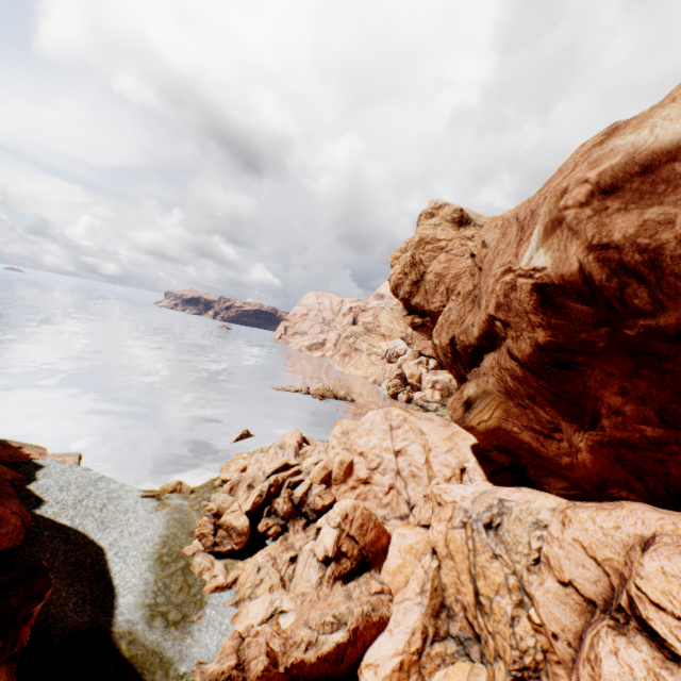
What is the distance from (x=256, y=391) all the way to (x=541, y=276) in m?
59.0

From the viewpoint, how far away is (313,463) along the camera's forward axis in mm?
26688

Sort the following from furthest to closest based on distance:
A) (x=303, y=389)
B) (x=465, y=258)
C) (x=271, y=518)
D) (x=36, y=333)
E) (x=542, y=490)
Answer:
(x=36, y=333)
(x=303, y=389)
(x=465, y=258)
(x=271, y=518)
(x=542, y=490)

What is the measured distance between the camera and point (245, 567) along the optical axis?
19.8 m

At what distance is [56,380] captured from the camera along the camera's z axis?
4859 centimetres

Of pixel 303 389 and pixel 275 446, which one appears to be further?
pixel 303 389

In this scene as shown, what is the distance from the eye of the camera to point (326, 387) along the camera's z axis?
7050 cm

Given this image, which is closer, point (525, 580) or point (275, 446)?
point (525, 580)

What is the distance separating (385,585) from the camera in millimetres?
18203

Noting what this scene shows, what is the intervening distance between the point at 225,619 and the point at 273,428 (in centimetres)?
3024

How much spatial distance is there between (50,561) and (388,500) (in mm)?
19003

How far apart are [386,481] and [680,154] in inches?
856

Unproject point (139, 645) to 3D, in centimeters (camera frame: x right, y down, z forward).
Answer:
(-845, 1284, 1434)

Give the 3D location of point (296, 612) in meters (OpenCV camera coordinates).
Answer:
(-2.22, 13.65, 17.09)

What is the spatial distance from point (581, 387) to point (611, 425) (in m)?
1.69

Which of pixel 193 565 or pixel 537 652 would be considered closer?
pixel 537 652

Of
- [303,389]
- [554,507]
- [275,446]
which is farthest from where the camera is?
[303,389]

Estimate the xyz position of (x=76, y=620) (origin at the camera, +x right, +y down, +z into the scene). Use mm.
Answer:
(-10939, 11599, 14086)

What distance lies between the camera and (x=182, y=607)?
56.3 ft

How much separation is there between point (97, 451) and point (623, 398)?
39252 mm

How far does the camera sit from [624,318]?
10539mm

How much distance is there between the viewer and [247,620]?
679 inches

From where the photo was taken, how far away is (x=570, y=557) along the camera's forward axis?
1259 cm
